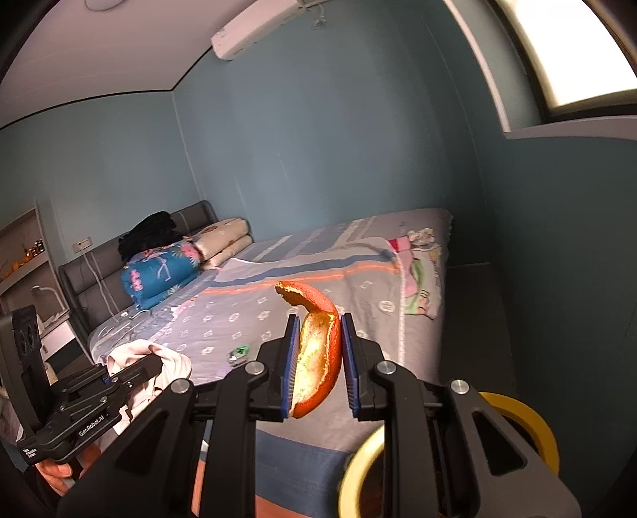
<question>Next, the distance between point (403,193) and point (215,228). Measure in metres.</question>
<answer>1.66</answer>
<question>If I'm looking through this camera, how far away is point (215,228)? Measure in metres.</question>
<answer>2.13</answer>
<question>Say whether point (403,193) is located less than 0.68 m from the camera that shot this.</question>
<answer>Nope</answer>
<question>Let me know the depth of point (384,335). Measure in metres.</question>
<answer>0.54</answer>
<question>Is point (467,370) in front of point (296,119), as seen from the camera?</question>
<answer>Yep</answer>
